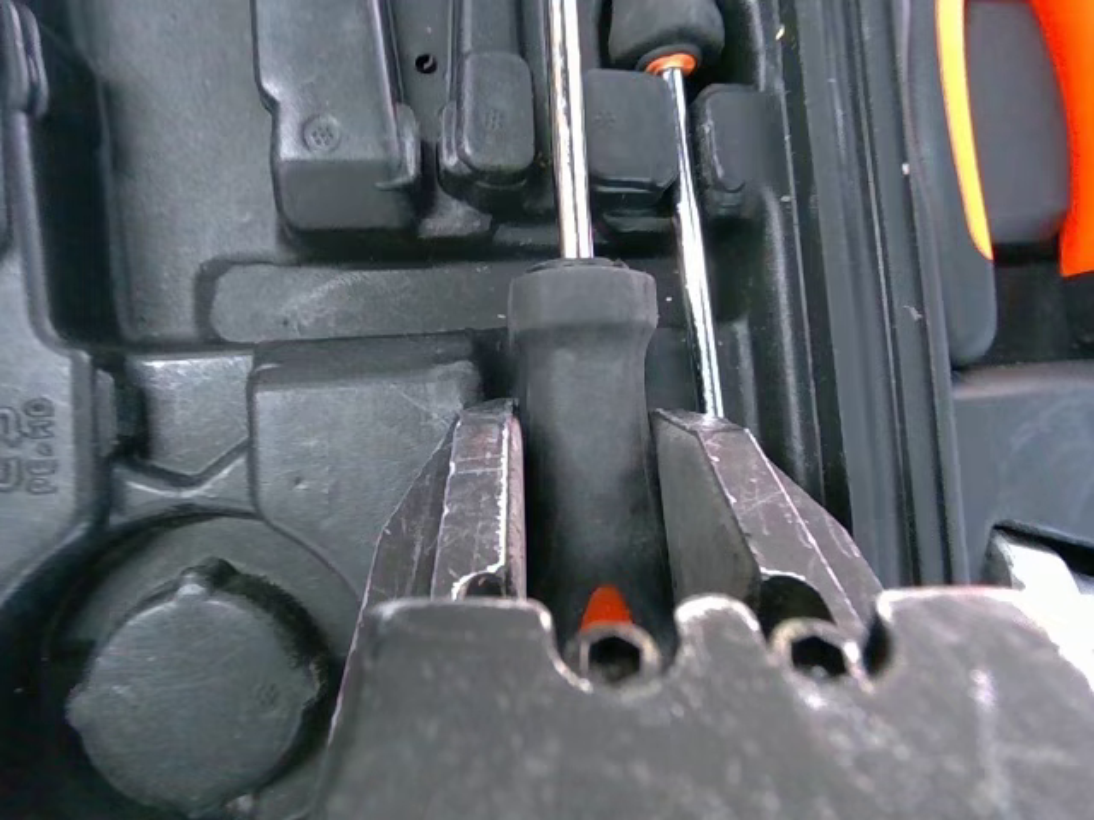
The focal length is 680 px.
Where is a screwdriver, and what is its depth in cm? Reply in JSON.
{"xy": [585, 368], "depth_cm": 8.9}
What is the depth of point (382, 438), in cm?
10.4
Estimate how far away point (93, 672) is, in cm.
9.2
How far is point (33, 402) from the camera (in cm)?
9.8
